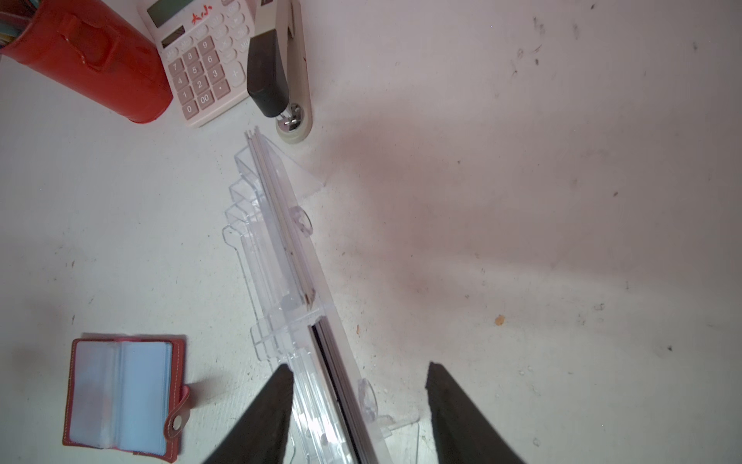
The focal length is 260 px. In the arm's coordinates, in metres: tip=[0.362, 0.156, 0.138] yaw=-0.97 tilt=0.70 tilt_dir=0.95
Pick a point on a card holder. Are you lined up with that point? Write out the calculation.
Card holder: at (127, 392)
Spot straight below the gripper: (395, 325)
Offset right in the picture: about -0.277 m
Offset up in the picture: about -0.071 m
Picture right, in the arm's axes = (cos(yaw), sin(yaw)) = (cos(-0.97), sin(-0.97)) = (0.565, -0.825)
Picture up, in the arm's axes = (-sin(yaw), cos(yaw)) = (0.825, 0.565)
Move = offset right * picture right + offset up * picture up = -0.277 * (0.565, -0.825) + (-0.071) * (0.825, 0.565) = (-0.215, 0.188) m
New position = tip + move = (0.362, 0.156) + (-0.215, 0.188) = (0.147, 0.344) m
Distance to move = sqrt((-0.215)^2 + 0.188^2) = 0.286 m
Lined up (within 0.02 m)? 0.286 >= 0.02, so no
